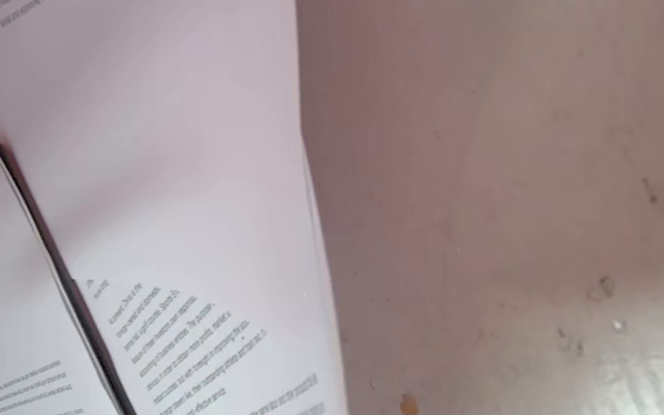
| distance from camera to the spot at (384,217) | 13.5 centimeters |
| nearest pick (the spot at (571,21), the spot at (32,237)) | the spot at (571,21) |
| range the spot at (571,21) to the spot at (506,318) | 6.2 centimeters |
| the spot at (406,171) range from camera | 12.9 centimeters |
